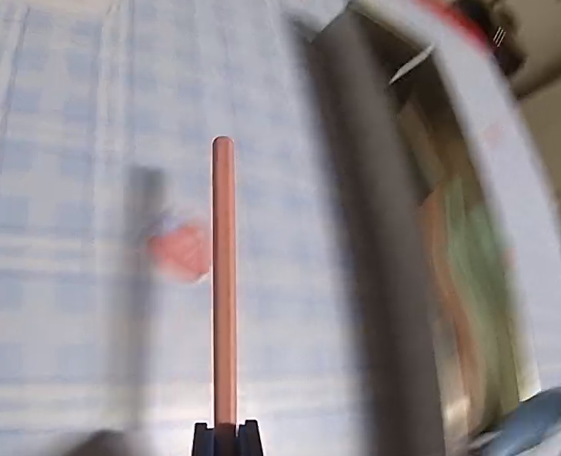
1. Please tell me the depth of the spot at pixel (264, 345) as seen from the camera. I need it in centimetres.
18 centimeters
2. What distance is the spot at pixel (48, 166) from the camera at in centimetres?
15 centimeters
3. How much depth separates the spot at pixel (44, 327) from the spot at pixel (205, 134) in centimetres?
7 centimeters
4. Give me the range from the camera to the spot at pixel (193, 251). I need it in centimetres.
18 centimeters
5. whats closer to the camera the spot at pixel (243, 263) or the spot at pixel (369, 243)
the spot at pixel (243, 263)
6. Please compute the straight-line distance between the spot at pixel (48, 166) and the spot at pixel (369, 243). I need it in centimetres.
16 centimeters
